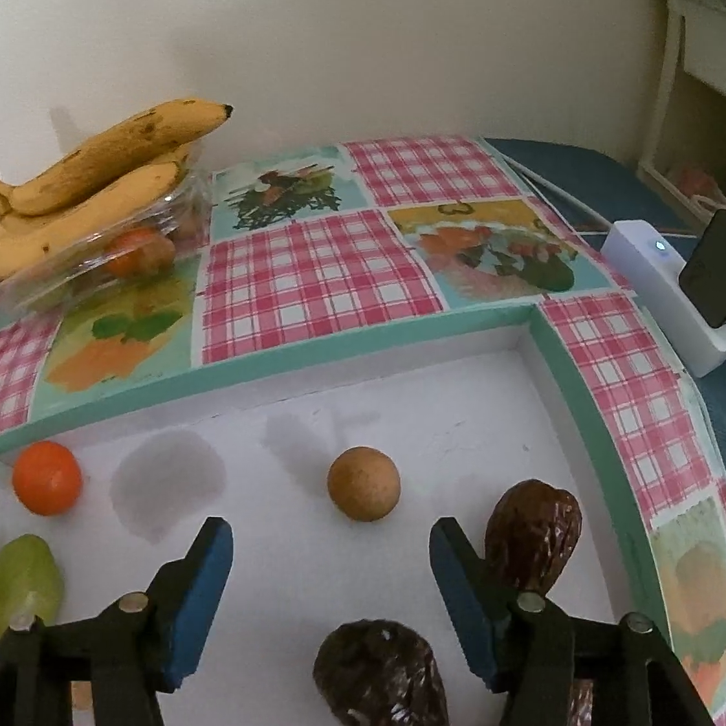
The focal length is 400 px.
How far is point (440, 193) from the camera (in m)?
0.257
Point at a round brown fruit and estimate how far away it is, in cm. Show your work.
Location: (363, 485)
Endpoints: (338, 456), (391, 510)
Size in pixels = √((391 − 338)² + (510 − 456)²) = 76 px
Physical size ≈ 2.7 cm
Distance = focal length × physical size ÷ size in pixels = 400 × 2.7 ÷ 76 = 14.2 cm
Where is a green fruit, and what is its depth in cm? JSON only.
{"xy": [22, 576], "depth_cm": 12.0}
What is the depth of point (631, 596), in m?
0.109
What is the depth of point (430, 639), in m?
0.125
